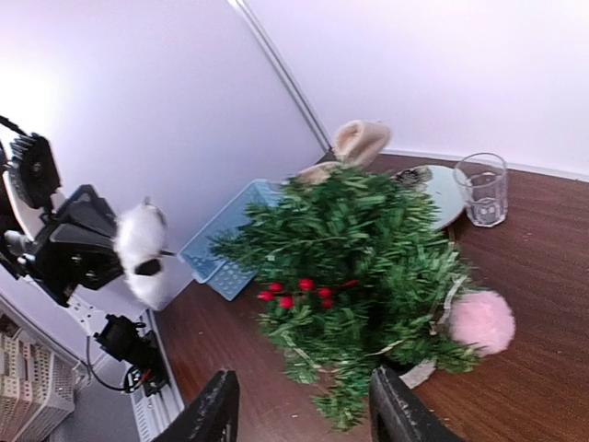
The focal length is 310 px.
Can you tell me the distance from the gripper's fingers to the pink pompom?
Approximately 0.170 metres.

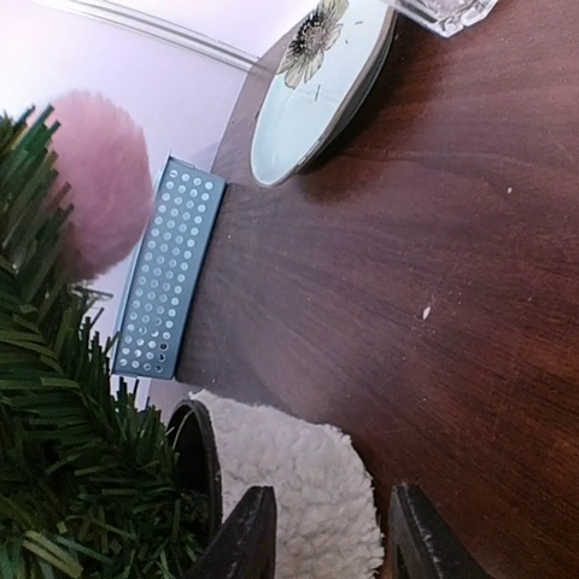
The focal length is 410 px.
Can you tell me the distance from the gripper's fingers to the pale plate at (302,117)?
Approximately 0.276 metres.

